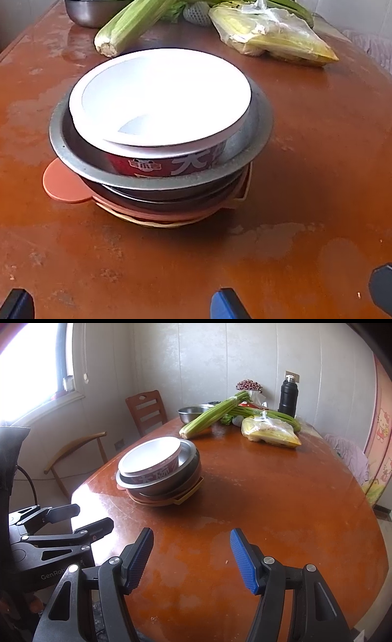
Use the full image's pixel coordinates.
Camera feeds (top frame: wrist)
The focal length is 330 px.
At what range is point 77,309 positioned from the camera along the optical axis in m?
0.16

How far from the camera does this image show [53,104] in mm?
328

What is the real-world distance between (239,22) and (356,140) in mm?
269

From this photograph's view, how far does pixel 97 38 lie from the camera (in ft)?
1.38

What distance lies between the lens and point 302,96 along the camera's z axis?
447 millimetres

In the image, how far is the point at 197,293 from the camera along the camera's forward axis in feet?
0.62

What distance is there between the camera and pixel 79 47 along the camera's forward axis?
464mm

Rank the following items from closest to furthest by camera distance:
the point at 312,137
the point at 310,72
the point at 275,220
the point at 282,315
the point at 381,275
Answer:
the point at 381,275
the point at 282,315
the point at 275,220
the point at 312,137
the point at 310,72

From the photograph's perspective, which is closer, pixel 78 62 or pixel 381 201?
pixel 381 201

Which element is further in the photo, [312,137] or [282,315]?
[312,137]

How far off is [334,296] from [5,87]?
0.41 metres

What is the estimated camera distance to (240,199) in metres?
0.22

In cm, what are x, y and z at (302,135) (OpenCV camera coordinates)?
(12.3, -3.0, 36.2)

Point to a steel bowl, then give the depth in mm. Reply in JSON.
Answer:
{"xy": [256, 135], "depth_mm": 192}

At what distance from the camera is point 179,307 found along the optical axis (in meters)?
0.18

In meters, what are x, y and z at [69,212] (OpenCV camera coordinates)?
(-0.090, 0.037, 0.219)

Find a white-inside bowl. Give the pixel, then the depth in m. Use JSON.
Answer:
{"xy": [166, 103], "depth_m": 0.243}

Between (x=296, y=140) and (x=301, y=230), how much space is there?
0.13 m

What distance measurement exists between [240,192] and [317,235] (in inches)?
3.18
